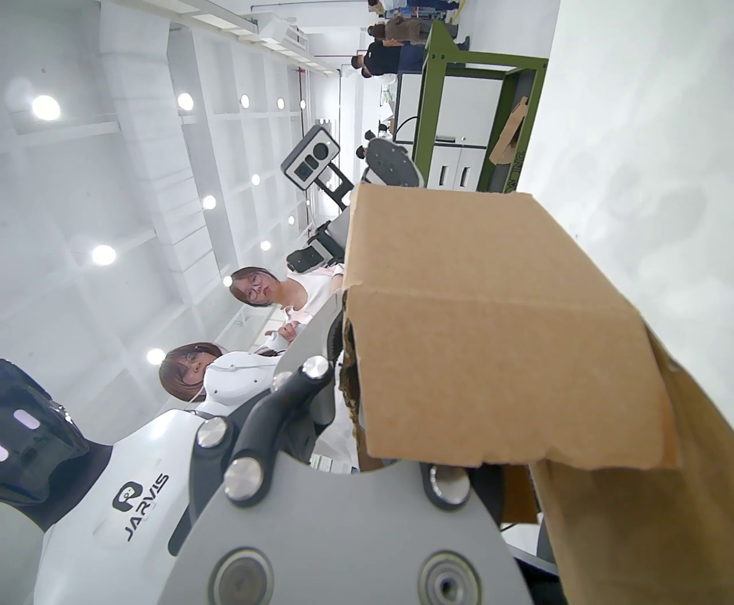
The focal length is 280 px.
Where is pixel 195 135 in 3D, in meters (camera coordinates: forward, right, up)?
(4.246, -2.566, 2.488)

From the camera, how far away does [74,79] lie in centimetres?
282.8

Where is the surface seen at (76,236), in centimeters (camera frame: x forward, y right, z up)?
(305.7, -330.4, 65.2)

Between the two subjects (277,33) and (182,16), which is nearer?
(182,16)

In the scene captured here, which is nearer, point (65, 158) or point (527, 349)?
point (527, 349)

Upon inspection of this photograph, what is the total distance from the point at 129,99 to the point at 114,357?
3.29 metres

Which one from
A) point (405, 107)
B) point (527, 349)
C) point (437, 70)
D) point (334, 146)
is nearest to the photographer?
point (527, 349)

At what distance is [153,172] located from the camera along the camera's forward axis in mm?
3632

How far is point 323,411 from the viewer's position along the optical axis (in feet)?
0.28

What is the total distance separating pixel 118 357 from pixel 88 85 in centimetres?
340.7

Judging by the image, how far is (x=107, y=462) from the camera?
1.157ft

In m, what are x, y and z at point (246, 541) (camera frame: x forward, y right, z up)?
(0.049, -0.021, -0.047)

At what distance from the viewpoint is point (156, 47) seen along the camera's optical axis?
3.37 meters

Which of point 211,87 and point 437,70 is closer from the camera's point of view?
point 437,70

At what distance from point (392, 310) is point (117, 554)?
0.42 m

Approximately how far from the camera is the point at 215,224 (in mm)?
4811

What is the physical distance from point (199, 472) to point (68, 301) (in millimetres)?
4353

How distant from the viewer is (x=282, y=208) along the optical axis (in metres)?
6.47

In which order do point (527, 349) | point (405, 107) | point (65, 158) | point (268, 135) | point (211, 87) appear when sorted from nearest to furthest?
point (527, 349)
point (405, 107)
point (65, 158)
point (211, 87)
point (268, 135)

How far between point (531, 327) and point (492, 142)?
130.4 centimetres

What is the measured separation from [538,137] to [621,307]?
510mm

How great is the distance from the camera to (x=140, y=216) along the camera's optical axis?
12.358 feet

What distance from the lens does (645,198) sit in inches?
9.20
